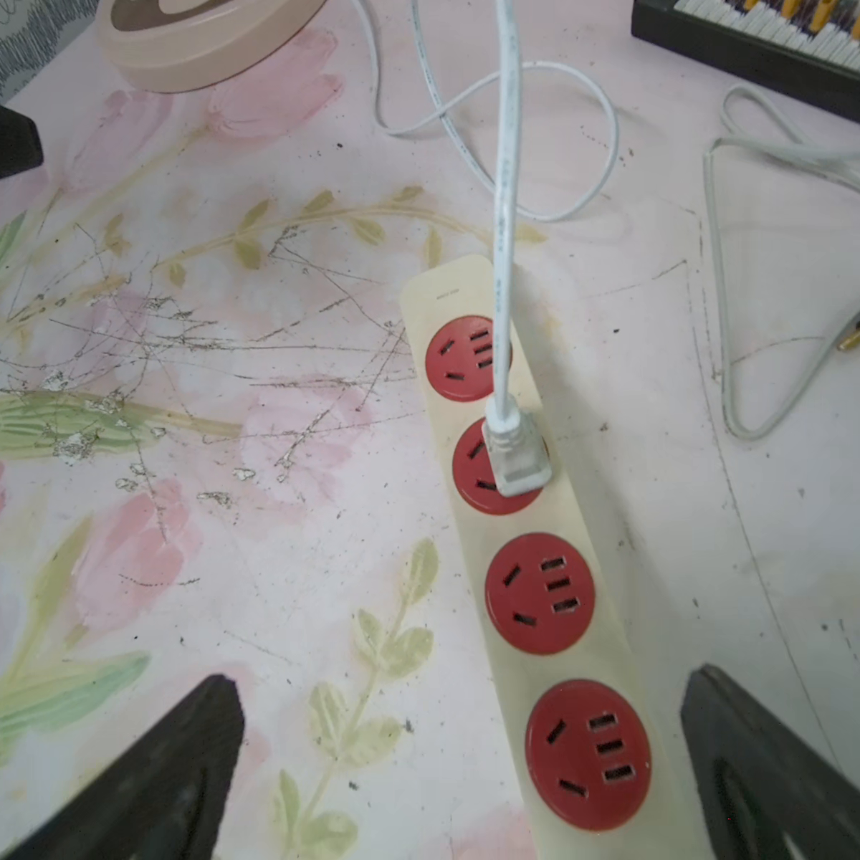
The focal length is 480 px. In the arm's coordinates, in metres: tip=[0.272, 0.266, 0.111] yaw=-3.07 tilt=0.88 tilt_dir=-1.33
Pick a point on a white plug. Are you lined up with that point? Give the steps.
White plug: pixel (515, 454)
Spot straight below the gripper: (502, 672)
Offset right in the image ~ 0.009 m
Offset up in the image ~ 0.061 m
Image right, in the arm's axes = (cos(yaw), sin(yaw)) = (cos(-3.07), sin(-3.07)) = (-0.997, -0.072)
Image up, in the arm's axes = (-sin(yaw), cos(yaw)) = (0.072, -0.997)
Move = offset right * image right + offset up * image up = 0.009 * (-0.997, -0.072) + 0.061 * (0.072, -0.997) = (-0.005, -0.061) m
Target = tip + move = (0.272, 0.266) + (-0.005, -0.061) = (0.267, 0.205) m
Length of the move = sqrt((-0.005)**2 + (-0.061)**2) = 0.061 m
Lined up (within 0.02 m)? 0.061 >= 0.02, so no
